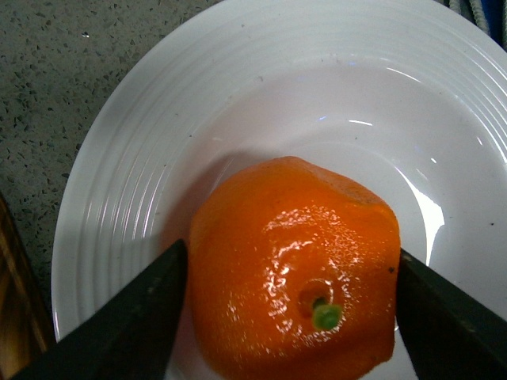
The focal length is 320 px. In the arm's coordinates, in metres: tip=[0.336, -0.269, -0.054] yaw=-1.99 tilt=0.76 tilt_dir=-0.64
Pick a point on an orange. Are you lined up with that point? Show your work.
Orange: at (295, 245)
Going straight down, the gripper lands at: (284, 251)
Gap right in the picture ≈ -0.005 m (as if seen from straight overhead; perspective puts the point's pixel right of the landing spot)
Gap up in the picture ≈ 0.001 m
Picture right, in the arm's axes = (cos(yaw), sin(yaw)) = (cos(-1.99), sin(-1.99)) = (-0.407, -0.913)
Picture up, in the arm's axes = (-sin(yaw), cos(yaw)) = (0.913, -0.407)
Move = gap right · picture right + gap up · picture up = -0.005 · (-0.407, -0.913) + 0.001 · (0.913, -0.407) = (0.003, 0.004) m
Goal = tip + move = (0.336, -0.269) + (0.003, 0.004) = (0.339, -0.265) m
Length of the move = √(0.003² + 0.004²) = 0.005 m
Lined up (within 0.02 m)? 0.005 < 0.02, so yes
